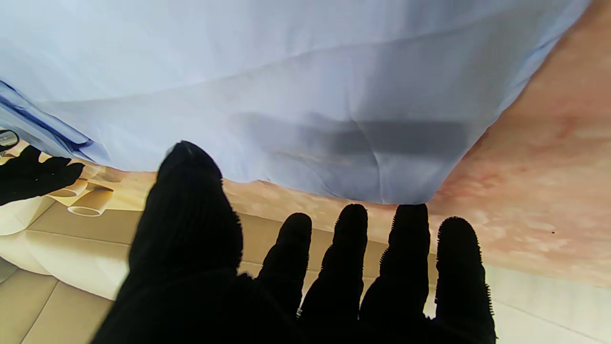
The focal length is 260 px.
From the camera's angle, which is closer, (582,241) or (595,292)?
(582,241)

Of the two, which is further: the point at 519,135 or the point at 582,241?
the point at 582,241

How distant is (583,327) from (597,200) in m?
0.149

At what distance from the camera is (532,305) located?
21.2 cm

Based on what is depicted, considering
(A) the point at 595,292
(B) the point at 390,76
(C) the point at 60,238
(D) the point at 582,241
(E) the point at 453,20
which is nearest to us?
(E) the point at 453,20

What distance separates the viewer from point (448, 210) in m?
0.172

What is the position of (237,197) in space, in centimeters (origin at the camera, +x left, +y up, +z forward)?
(8.2, -2.4, 29.7)

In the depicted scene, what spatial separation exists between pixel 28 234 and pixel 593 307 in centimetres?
86.8

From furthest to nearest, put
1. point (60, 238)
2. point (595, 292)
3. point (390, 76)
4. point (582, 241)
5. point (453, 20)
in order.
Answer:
point (60, 238), point (595, 292), point (582, 241), point (390, 76), point (453, 20)

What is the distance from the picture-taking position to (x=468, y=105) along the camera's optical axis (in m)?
0.095

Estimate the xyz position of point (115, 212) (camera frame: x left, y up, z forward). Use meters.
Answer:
(0.369, -0.070, 0.494)

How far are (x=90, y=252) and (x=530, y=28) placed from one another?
22.30 inches

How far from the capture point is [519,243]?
0.180m

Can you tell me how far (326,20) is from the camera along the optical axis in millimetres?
86

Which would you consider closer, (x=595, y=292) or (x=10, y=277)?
(x=595, y=292)

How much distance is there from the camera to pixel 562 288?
0.676 feet

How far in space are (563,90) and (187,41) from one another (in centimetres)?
14.3

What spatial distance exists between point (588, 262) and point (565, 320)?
0.213ft

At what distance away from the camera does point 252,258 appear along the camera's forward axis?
323mm

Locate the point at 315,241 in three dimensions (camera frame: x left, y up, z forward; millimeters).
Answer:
(-8, -74, 299)

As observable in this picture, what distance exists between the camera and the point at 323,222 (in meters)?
0.267

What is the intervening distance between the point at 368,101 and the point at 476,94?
0.038m

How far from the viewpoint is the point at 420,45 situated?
83 mm
